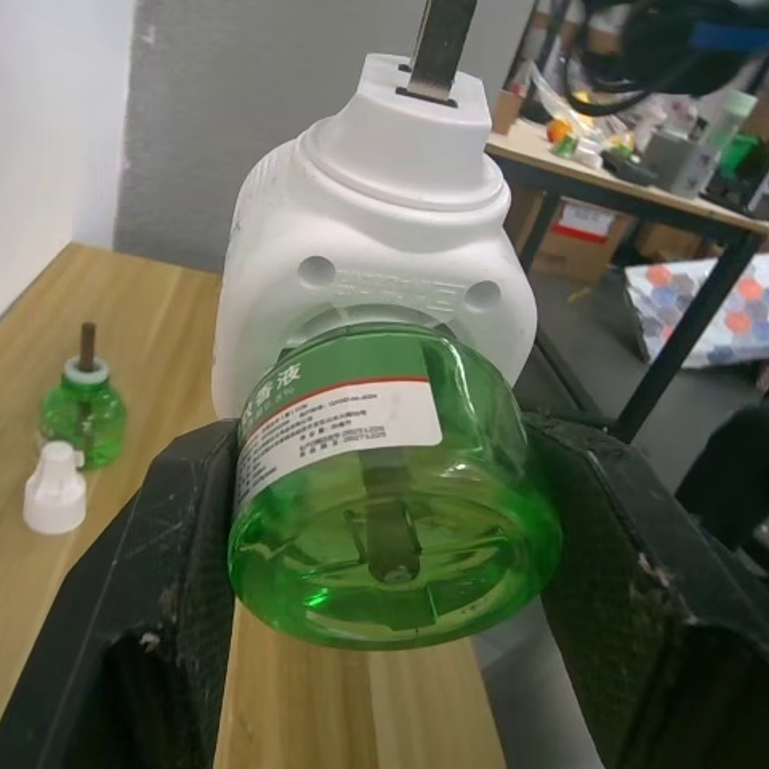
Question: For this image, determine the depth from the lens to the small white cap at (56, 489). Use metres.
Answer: Its depth is about 0.27 metres.

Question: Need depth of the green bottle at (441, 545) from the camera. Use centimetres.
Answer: Roughly 7 centimetres.

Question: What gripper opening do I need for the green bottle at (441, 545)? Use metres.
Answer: Best guess: 0.04 metres.

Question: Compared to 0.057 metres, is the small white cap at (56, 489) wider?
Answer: No

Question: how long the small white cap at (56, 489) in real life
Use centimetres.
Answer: It's about 4 centimetres long.

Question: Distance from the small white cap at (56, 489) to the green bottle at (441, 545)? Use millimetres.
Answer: ~241 millimetres

